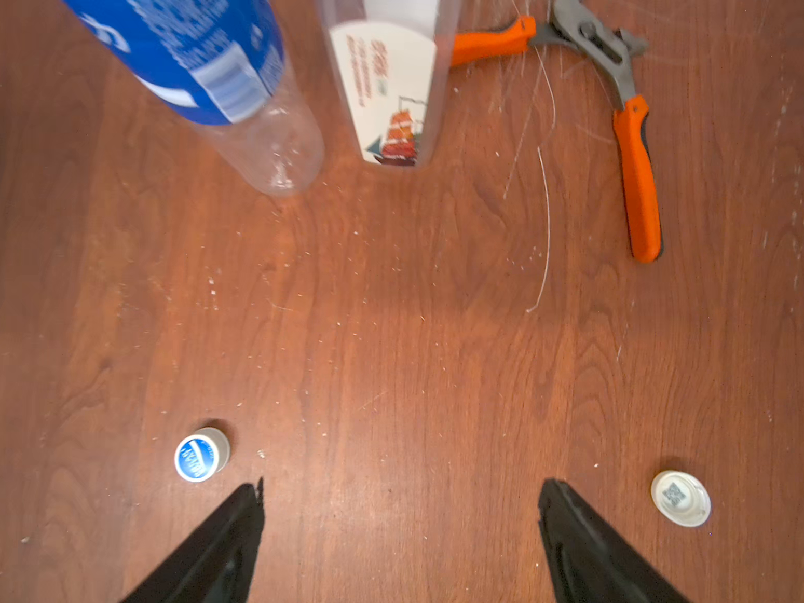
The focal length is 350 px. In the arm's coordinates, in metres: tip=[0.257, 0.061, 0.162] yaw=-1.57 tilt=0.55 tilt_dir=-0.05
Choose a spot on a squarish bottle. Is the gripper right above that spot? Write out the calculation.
Squarish bottle: at (201, 50)
Where the gripper would land: (398, 401)
Gap right in the picture: about -0.072 m
Gap up in the picture: about 0.135 m
Picture right, in the arm's axes = (cos(yaw), sin(yaw)) = (cos(-1.57), sin(-1.57)) = (0.001, -1.000)
Picture up, in the arm's axes = (-sin(yaw), cos(yaw)) = (1.000, 0.001)
Move = gap right * picture right + gap up * picture up = -0.072 * (0.001, -1.000) + 0.135 * (1.000, 0.001) = (0.135, 0.072) m
New position = tip + move = (0.257, 0.061) + (0.135, 0.072) = (0.392, 0.133) m
Distance to move = sqrt(0.135^2 + 0.072^2) = 0.153 m
Lined up (within 0.02 m)? 0.153 >= 0.02, so no
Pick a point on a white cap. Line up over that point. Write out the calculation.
White cap: at (682, 500)
Where the gripper would land: (398, 401)
Gap right in the picture: about 0.193 m
Gap up in the picture: about -0.059 m
Picture right, in the arm's axes = (cos(yaw), sin(yaw)) = (cos(-1.57), sin(-1.57)) = (0.001, -1.000)
Picture up, in the arm's axes = (-sin(yaw), cos(yaw)) = (1.000, 0.001)
Move = gap right * picture right + gap up * picture up = 0.193 * (0.001, -1.000) + (-0.059) * (1.000, 0.001) = (-0.059, -0.193) m
New position = tip + move = (0.257, 0.061) + (-0.059, -0.193) = (0.198, -0.132) m
Distance to move = sqrt((-0.059)^2 + (-0.193)^2) = 0.202 m
Lined up before moving (within 0.02 m)? 0.202 >= 0.02, so no
